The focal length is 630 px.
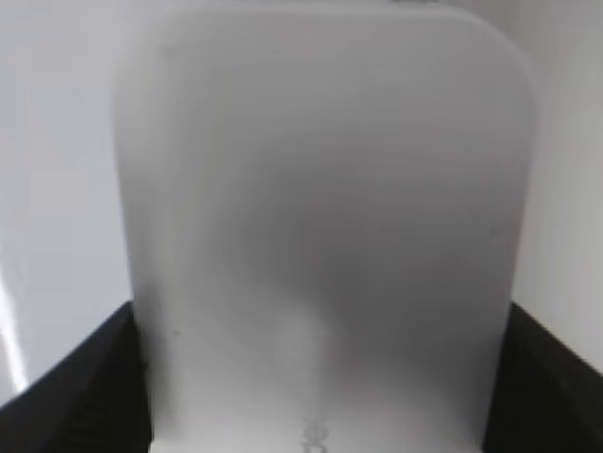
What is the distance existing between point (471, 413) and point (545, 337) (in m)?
0.025

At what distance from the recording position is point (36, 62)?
211mm

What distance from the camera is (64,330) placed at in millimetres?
247

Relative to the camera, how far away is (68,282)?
0.240 meters

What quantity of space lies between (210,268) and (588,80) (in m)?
0.154

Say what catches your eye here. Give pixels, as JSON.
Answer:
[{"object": "eraser", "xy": [324, 243]}]

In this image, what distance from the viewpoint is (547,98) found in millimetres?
204

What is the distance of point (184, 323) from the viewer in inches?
4.32

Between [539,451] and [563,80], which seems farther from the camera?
[563,80]

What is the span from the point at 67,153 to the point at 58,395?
15.2 cm

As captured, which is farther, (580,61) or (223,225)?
(580,61)

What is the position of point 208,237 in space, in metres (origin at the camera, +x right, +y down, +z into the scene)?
(-0.015, 0.002, 0.103)

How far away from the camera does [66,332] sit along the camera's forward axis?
248mm

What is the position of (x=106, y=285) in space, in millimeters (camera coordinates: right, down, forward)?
(-73, 22, 239)

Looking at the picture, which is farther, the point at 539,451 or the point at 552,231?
the point at 552,231

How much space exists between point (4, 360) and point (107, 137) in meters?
0.104

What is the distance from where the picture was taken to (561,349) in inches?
3.85

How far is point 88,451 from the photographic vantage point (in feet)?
0.271
